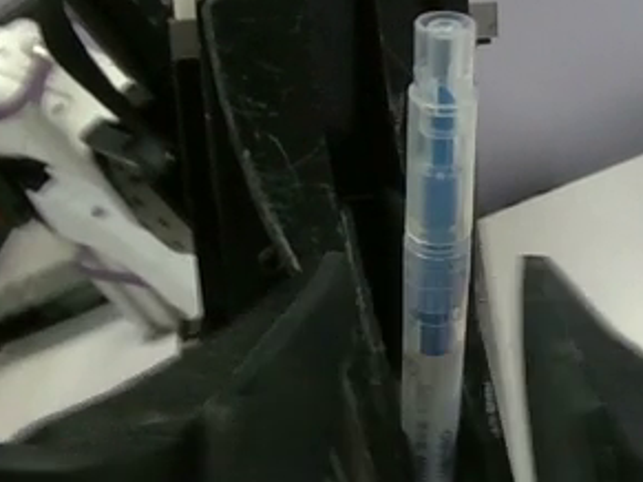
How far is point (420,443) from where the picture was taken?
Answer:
15.3cm
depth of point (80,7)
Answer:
27.4cm
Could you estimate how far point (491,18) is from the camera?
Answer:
20.5cm
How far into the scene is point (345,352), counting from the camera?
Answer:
15.2cm
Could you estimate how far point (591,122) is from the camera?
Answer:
71.8cm
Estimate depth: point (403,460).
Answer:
15.2cm
